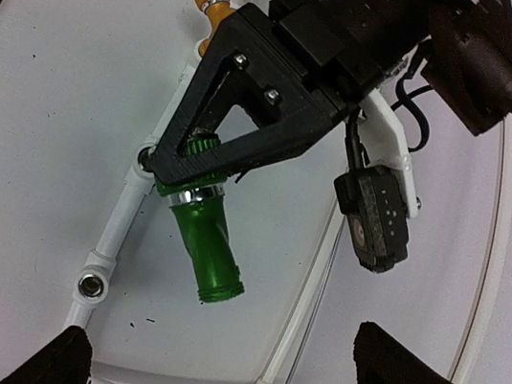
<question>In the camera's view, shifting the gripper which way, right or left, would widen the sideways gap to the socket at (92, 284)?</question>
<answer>Right.</answer>
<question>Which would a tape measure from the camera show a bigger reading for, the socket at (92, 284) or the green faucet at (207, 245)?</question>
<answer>The socket.</answer>
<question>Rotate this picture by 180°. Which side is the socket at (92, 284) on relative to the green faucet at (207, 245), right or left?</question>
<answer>Right.</answer>
